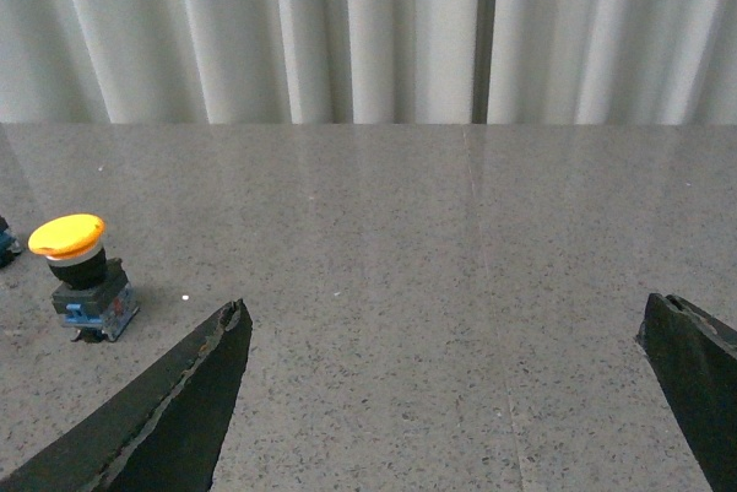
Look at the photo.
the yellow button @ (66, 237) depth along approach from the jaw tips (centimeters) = 16
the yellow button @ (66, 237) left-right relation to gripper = left
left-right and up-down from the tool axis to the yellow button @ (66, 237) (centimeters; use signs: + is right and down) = (-20, 9)
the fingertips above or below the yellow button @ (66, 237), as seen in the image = below
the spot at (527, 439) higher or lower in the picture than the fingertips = lower
